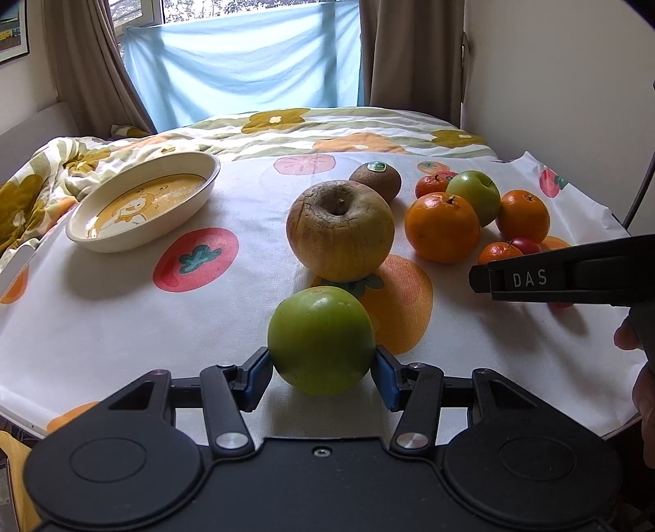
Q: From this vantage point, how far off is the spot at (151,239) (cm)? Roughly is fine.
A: Around 25 centimeters.
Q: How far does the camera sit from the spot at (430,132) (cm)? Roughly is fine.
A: It's roughly 97 centimeters from the lens.
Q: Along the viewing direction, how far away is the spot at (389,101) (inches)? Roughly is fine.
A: Maybe 51 inches.
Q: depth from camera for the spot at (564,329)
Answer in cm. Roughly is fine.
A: I'd estimate 17 centimeters.
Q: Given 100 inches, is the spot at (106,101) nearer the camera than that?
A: yes
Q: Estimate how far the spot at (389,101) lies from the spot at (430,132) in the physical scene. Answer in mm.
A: My estimate is 474 millimeters.
